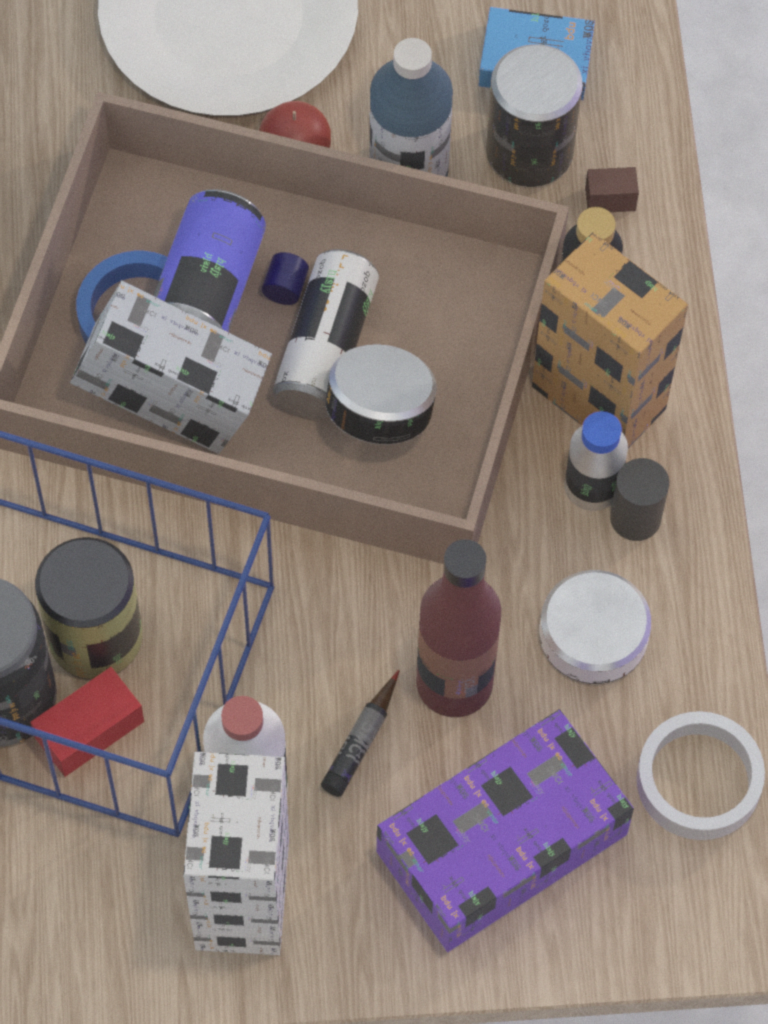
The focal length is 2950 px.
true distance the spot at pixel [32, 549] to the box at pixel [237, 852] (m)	0.40
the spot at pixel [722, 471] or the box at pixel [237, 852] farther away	spot at pixel [722, 471]
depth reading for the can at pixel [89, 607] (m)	2.19
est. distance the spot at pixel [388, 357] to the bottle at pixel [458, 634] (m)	0.29
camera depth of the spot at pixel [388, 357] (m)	2.33
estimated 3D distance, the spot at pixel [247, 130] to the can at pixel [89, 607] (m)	0.45
